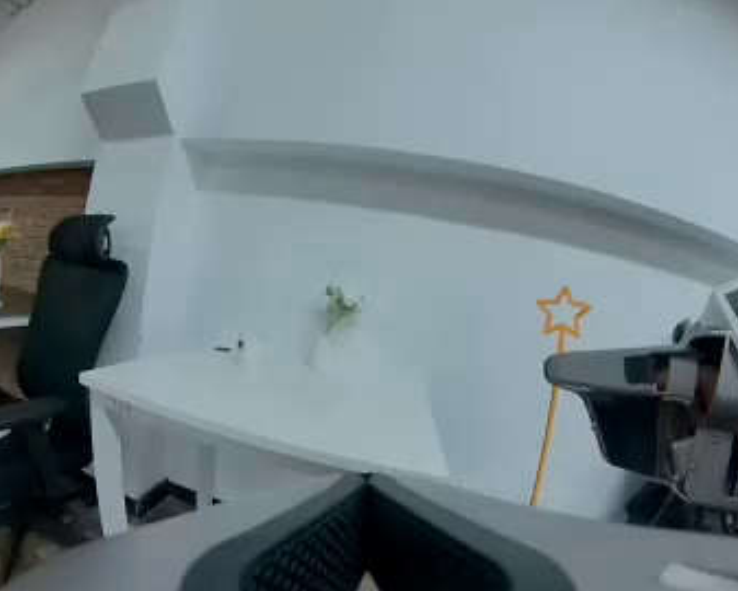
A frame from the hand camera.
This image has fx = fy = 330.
**Depth reading at the spot at <213, 515>?**
3 inches

**Depth reading at the spot at <101, 401>?**
23 inches

**Depth reading at the spot at <393, 307>?**
43 inches

**Depth reading at the spot at <570, 491>?**
40 inches

**Depth reading at the spot at <623, 329>?**
40 inches

